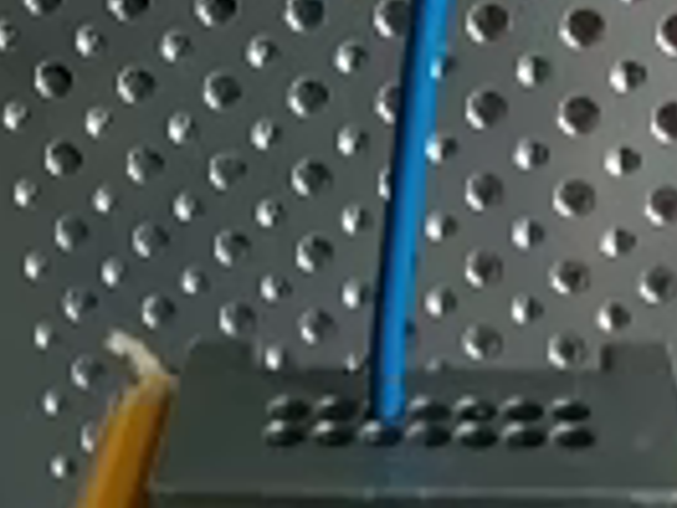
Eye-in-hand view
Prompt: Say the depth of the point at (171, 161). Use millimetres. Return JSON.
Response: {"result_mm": 358}

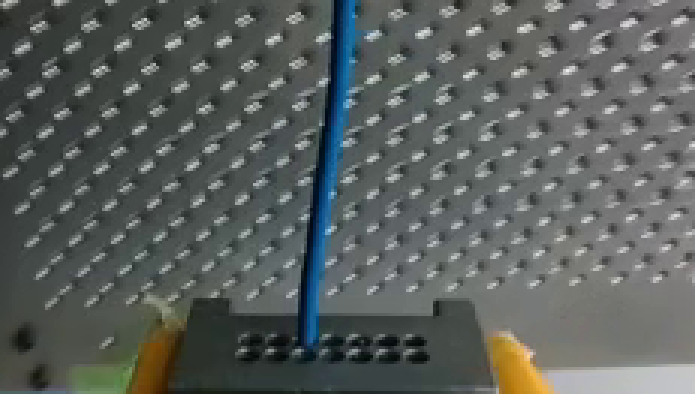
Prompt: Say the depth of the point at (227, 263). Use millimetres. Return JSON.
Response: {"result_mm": 435}

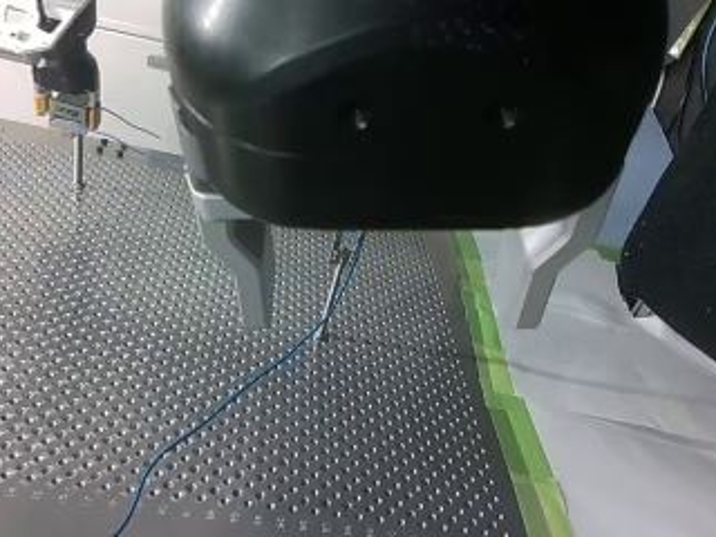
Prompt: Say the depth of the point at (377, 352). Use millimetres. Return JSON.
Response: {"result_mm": 802}

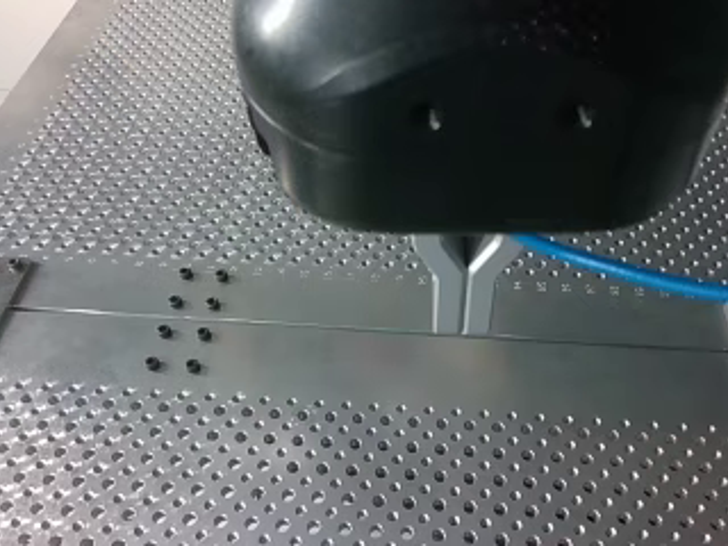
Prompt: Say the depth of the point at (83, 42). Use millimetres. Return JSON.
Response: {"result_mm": 833}

